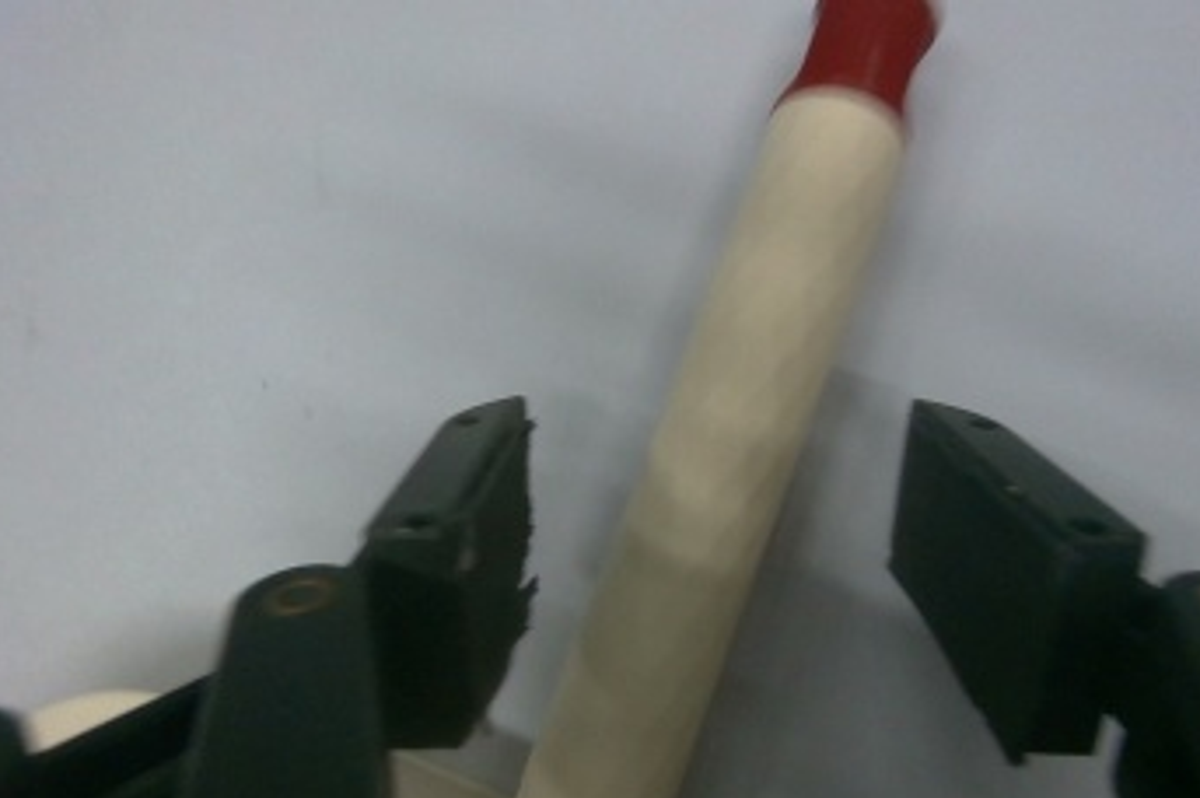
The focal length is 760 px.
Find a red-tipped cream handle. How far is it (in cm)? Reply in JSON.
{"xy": [606, 768], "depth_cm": 10.9}
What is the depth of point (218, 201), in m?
0.148
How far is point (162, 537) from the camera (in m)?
0.130
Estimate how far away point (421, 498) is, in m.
0.074
